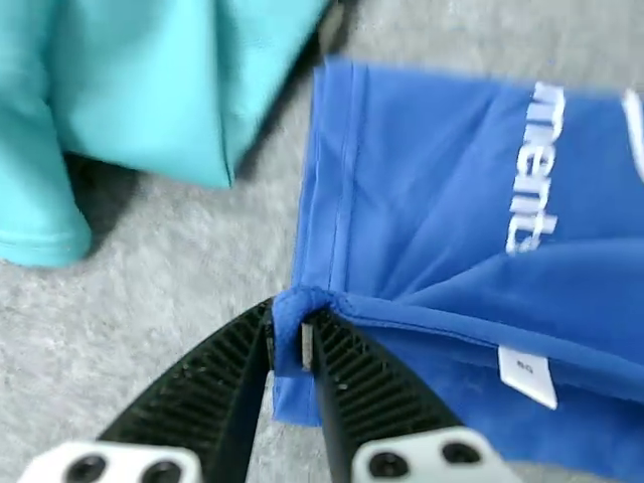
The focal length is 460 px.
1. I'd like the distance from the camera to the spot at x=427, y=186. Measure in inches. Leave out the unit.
7.0
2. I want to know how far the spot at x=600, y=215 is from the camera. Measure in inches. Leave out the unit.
6.6
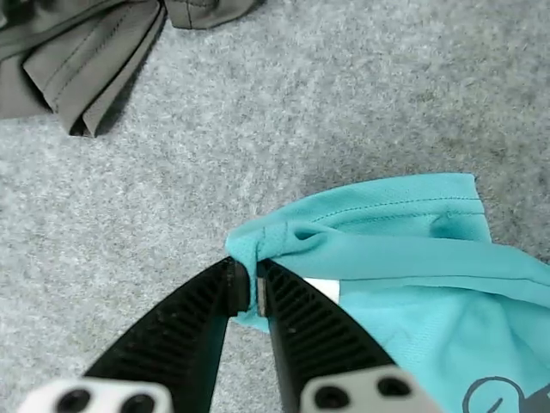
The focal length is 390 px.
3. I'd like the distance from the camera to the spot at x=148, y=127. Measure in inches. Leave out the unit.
7.5
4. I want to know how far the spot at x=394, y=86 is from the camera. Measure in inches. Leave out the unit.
7.1
